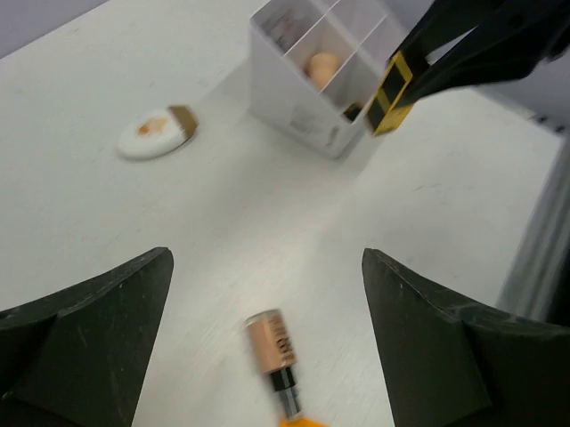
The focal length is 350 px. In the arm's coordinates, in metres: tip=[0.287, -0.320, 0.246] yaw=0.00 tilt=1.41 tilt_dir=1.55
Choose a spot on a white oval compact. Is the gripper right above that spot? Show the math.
White oval compact: at (163, 129)
Spot straight below the gripper: (244, 346)
Offset right in the image ≈ -0.112 m
Offset up in the image ≈ 0.239 m
Image right, in the arm's axes = (cos(yaw), sin(yaw)) = (cos(0.00), sin(0.00)) = (1.000, 0.000)
Image up, in the arm's axes = (-sin(yaw), cos(yaw)) = (0.000, 1.000)
Move = offset right · image right + offset up · image up = -0.112 · (1.000, 0.000) + 0.239 · (0.000, 1.000) = (-0.112, 0.239) m
Target = tip + move = (0.287, -0.320) + (-0.112, 0.239) = (0.175, -0.081) m
Length of the move = √((-0.112)² + 0.239²) = 0.264 m
Lined up (within 0.02 m)? 0.264 ≥ 0.02, so no
